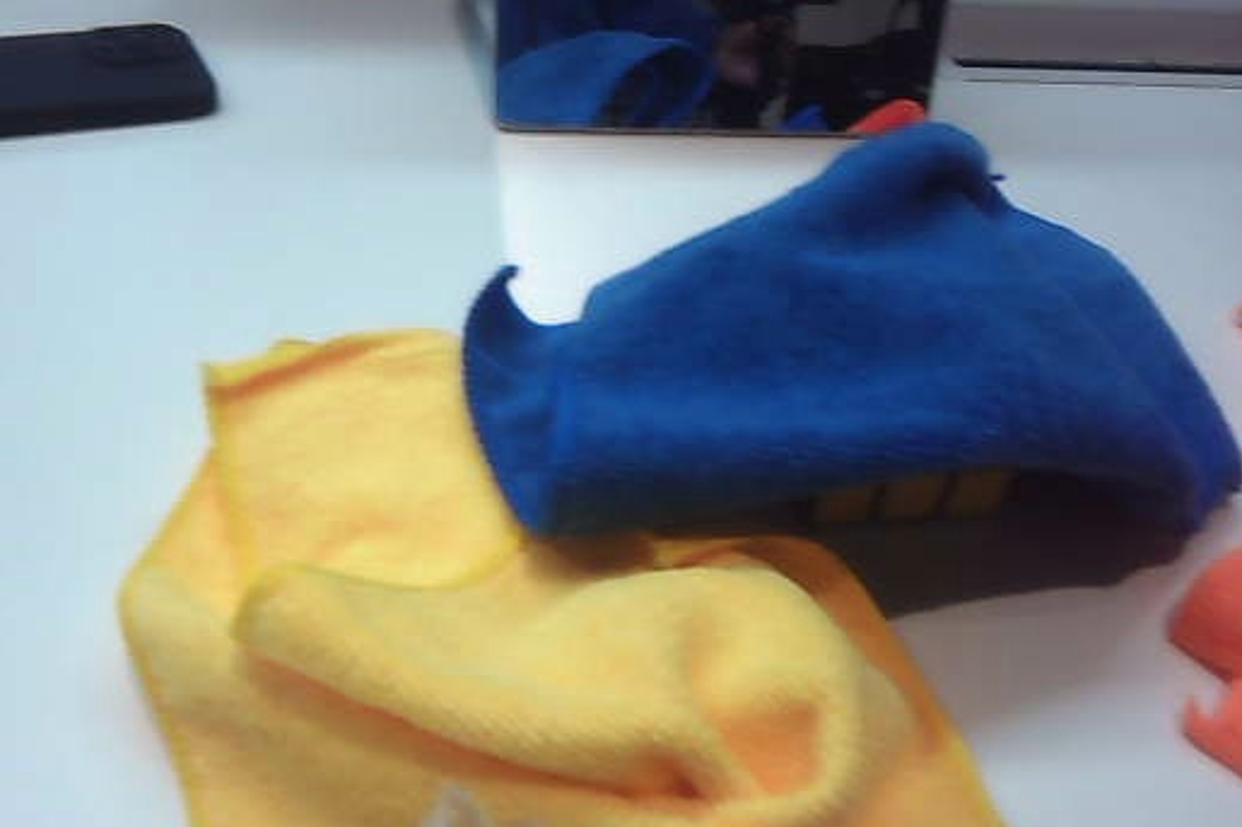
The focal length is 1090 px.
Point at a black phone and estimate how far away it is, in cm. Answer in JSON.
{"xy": [131, 73], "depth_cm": 46.4}
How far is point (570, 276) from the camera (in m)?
0.39
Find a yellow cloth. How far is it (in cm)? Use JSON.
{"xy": [743, 777], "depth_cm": 18.3}
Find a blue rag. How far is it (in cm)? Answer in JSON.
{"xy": [881, 326], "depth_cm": 25.2}
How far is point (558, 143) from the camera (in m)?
0.47
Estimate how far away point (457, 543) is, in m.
0.25
